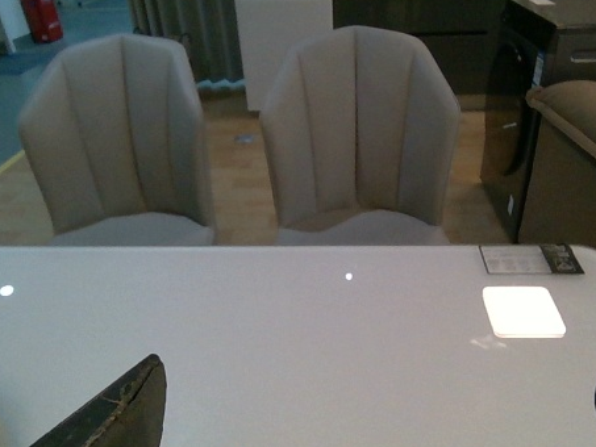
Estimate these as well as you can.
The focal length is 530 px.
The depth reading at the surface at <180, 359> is 616 millimetres.
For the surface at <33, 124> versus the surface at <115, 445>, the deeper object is the surface at <33, 124>.
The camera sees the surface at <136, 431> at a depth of 86 millimetres.
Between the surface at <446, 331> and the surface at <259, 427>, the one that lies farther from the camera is the surface at <446, 331>.
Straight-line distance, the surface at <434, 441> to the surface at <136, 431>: 469 millimetres.
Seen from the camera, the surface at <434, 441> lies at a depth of 489 millimetres.
